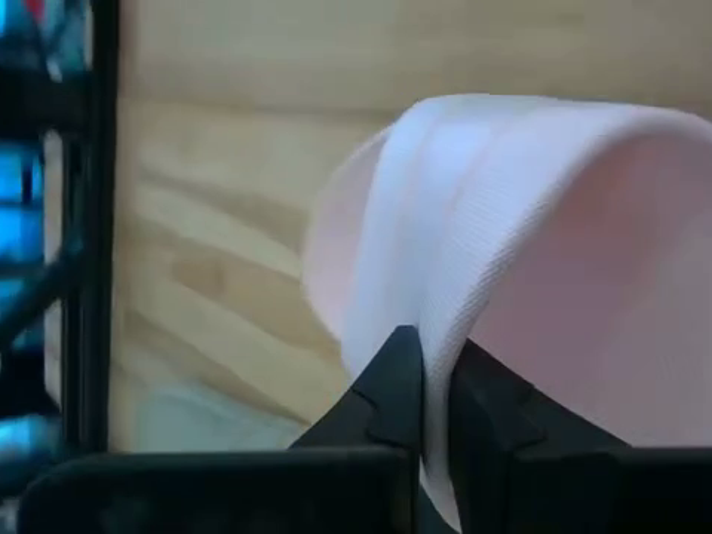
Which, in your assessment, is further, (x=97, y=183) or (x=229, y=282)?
(x=97, y=183)

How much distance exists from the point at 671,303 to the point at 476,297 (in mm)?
105

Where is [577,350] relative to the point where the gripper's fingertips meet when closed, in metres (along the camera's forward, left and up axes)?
(0.048, -0.055, -0.010)

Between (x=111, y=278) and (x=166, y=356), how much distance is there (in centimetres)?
11.4

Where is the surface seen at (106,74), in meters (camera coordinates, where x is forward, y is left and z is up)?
(0.437, 0.217, 0.168)

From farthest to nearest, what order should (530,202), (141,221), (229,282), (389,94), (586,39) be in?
(141,221), (229,282), (389,94), (586,39), (530,202)

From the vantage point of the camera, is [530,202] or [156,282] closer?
[530,202]

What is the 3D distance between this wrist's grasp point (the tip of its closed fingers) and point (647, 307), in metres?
0.090

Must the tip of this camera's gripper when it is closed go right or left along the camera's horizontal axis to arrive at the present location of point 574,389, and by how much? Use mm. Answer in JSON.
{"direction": "right", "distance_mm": 53}

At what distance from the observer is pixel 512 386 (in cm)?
7.5

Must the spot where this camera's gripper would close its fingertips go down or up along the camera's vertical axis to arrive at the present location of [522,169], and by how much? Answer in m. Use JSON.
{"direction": "up", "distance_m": 0.037}

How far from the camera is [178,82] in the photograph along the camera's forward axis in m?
0.387

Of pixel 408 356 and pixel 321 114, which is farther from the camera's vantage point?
pixel 321 114

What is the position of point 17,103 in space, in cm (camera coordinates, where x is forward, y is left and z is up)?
(40.4, 26.9, 13.1)

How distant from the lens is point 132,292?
466mm

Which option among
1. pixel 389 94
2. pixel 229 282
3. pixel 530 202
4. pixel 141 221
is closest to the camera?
pixel 530 202

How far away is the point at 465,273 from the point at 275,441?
0.282 metres

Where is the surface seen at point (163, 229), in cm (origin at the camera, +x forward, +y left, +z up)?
(41.8, 16.0, 3.2)

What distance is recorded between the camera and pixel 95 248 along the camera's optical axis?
1.537 feet

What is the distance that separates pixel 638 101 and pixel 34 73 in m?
0.448

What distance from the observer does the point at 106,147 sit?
0.455m

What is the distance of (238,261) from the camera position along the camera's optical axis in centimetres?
35.0

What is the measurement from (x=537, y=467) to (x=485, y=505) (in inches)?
0.82

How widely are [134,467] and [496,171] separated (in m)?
0.085

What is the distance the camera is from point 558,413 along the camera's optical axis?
0.066 meters

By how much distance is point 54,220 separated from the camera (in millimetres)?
530

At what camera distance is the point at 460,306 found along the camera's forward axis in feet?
0.282
